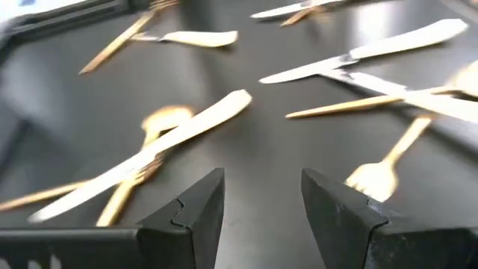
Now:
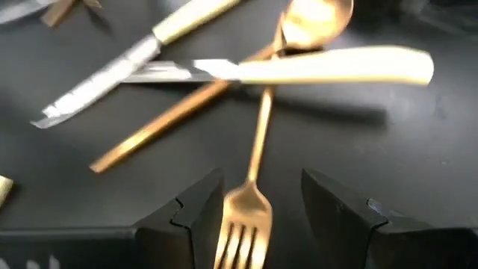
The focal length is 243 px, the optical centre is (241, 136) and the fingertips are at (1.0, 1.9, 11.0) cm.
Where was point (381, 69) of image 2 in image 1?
out of view
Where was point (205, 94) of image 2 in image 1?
[372, 101]
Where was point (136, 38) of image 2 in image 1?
[337, 51]
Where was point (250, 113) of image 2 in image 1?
[400, 126]
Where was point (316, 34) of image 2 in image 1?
out of view
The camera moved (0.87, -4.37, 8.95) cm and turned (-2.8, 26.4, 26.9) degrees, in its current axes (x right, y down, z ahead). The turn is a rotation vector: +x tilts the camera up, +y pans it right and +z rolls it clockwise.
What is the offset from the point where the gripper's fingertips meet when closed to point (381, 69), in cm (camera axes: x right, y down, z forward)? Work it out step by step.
Same point in image 1: out of view, so can't triangulate
Estimated depth ≈ 14.0 cm
Right of the camera = (x - centre x) · depth / focal length = (381 - 241) · 14.0 / 243 = 8.1 cm
Down from the camera = (y - centre y) · depth / focal length = (69 - 136) · 14.0 / 243 = -3.9 cm
From the fingertips = (right, down, depth) - fingertips = (8.1, -3.9, 14.0) - (1.0, 1.9, 11.0) = (7.1, -5.8, 3.0) cm
Between the fingers? no
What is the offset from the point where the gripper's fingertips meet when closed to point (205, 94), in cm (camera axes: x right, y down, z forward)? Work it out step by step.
Same point in image 1: (372, 101)
Lens distortion: small
Without the rotation = (372, 101) rotated by (2.8, -26.4, -26.9) degrees = (225, 67)
Parallax in y = 67 - 94 = -27 px
Pixels from centre = 67 - 136 = -69 px
Depth = (focal length · move down - pixels from centre · move ahead) / parallax = (243 · (-4.37) - (-69) · 8.95) / (-27) = (-1061.91 - (-617.55)) / (-27) = -444.36 / (-27) = 16.5 cm
Right of the camera = (x - centre x) · depth / focal length = (205 - 241) · 16.5 / 243 = -2.4 cm
Down from the camera = (y - centre y) · depth / focal length = (94 - 136) · 16.5 / 243 = -2.9 cm
From the fingertips = (right, down, depth) - fingertips = (-2.4, -2.9, 16.5) - (1.0, 1.9, 11.0) = (-3.4, -4.8, 5.5) cm
Between the fingers? no
